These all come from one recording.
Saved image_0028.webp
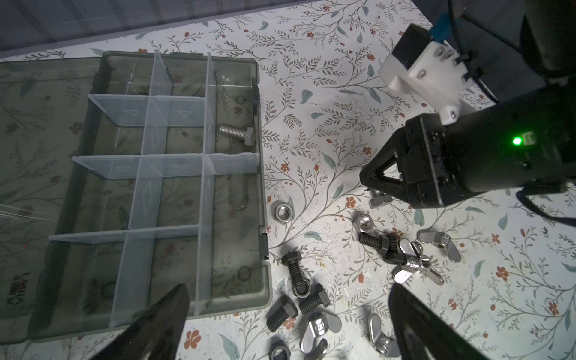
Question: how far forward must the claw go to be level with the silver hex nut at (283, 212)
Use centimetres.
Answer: 16.6

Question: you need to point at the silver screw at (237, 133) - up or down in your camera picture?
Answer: up

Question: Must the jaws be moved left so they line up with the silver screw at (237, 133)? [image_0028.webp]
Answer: yes

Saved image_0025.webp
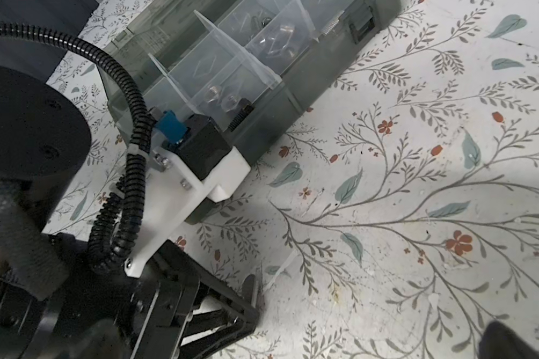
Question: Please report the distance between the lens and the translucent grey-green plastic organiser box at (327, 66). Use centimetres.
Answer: 34.2

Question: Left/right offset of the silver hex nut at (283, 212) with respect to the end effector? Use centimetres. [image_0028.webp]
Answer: 0.3 to the left

